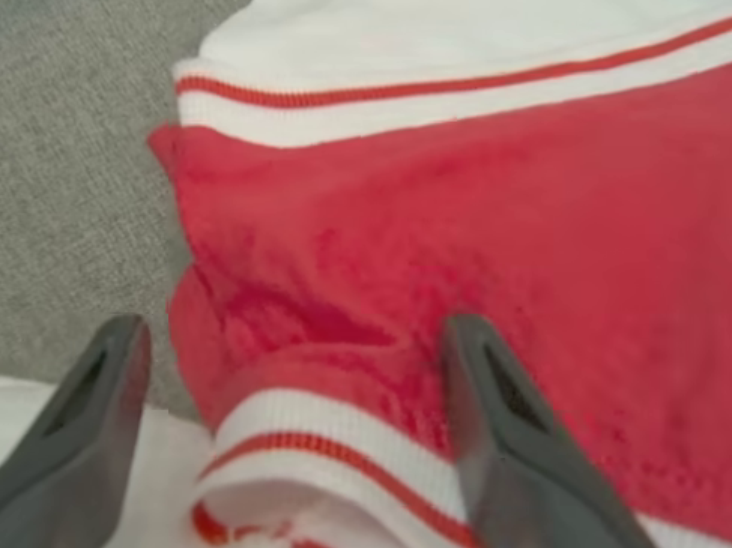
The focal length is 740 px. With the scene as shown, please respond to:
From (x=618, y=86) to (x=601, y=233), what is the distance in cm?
3.8

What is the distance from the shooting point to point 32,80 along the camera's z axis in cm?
18.1

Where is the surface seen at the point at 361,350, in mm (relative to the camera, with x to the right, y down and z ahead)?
(-1, 11, 108)

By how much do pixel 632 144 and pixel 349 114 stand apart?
0.049 metres

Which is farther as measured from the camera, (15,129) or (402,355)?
(15,129)

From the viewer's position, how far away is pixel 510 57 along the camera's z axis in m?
0.148

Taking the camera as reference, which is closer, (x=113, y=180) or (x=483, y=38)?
(x=483, y=38)

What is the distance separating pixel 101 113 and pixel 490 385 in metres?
0.129

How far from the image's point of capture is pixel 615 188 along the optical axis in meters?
0.129

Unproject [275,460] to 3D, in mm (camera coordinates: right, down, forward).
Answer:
(-11, 24, 93)

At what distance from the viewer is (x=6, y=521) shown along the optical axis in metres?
0.070

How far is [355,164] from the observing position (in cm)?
12.7

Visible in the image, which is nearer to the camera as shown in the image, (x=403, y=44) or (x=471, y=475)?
(x=471, y=475)

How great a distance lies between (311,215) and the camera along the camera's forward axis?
120mm

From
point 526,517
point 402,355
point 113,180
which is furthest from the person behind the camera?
point 113,180

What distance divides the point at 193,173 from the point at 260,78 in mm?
23

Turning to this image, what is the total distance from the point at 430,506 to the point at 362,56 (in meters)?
0.084

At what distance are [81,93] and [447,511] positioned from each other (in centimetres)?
14.0

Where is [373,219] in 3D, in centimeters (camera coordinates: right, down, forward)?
(0.1, -0.9, 12.1)

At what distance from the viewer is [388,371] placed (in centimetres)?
10.6

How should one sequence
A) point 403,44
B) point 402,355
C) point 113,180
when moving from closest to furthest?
point 402,355 < point 403,44 < point 113,180

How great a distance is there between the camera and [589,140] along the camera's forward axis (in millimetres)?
136

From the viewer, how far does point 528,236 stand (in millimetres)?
123
